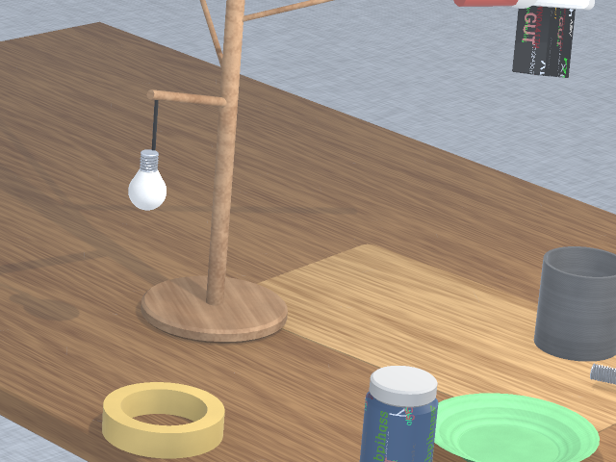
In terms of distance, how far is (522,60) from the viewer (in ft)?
10.137

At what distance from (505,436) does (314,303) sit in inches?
13.24

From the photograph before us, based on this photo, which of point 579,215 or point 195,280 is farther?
point 579,215

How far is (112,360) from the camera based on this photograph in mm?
2484

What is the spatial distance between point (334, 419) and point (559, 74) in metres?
0.857

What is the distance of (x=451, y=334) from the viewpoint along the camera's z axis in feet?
8.536

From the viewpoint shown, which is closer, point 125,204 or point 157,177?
point 157,177

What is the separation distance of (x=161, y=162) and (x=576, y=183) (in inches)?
89.47

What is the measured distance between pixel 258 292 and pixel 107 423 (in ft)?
1.152

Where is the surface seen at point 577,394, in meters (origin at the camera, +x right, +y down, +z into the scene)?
(0.251, 0.152, 2.490)

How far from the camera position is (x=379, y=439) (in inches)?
87.82

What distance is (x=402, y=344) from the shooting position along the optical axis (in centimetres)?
257.0

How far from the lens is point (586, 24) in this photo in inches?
245.54

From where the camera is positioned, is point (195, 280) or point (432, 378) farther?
point (195, 280)

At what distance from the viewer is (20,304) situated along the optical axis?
8.506 feet

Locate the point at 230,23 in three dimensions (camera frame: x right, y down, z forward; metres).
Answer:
(-0.072, -0.193, 2.488)

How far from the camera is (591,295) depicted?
99.99 inches

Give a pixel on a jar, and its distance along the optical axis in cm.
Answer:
(399,416), 221.8 cm
